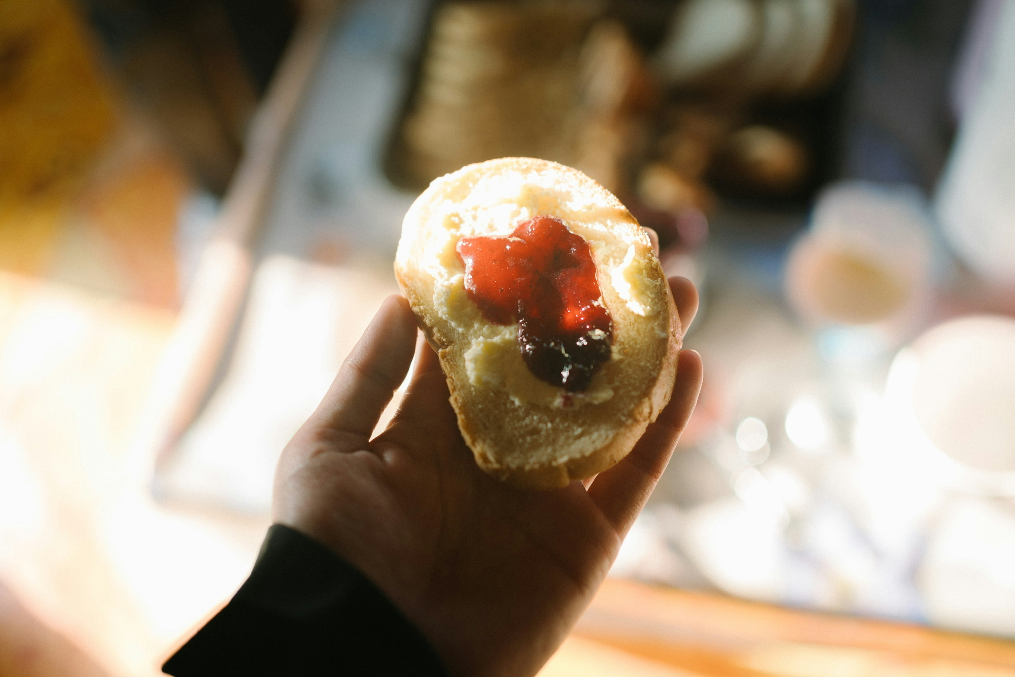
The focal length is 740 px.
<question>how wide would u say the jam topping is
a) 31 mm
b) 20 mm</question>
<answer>a</answer>
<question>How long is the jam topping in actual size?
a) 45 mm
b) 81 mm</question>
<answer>a</answer>
